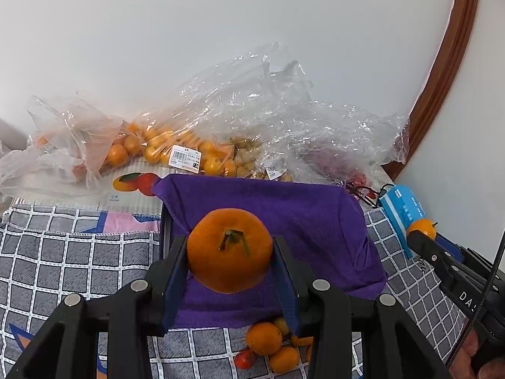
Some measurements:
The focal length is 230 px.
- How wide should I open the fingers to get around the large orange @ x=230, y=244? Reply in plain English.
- Roughly 39 mm.
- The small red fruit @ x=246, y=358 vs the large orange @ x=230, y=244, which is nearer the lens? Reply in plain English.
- I'd say the large orange.
